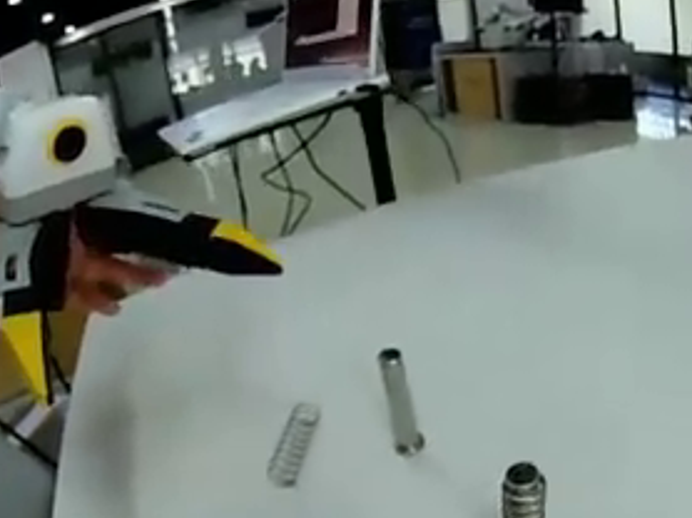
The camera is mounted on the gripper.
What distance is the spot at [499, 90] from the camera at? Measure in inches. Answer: 190 inches
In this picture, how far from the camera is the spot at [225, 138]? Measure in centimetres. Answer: 57 centimetres
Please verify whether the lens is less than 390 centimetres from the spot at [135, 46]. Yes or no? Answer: no
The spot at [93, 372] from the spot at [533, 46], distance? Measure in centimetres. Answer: 532 centimetres
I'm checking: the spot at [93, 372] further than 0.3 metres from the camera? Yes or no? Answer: yes
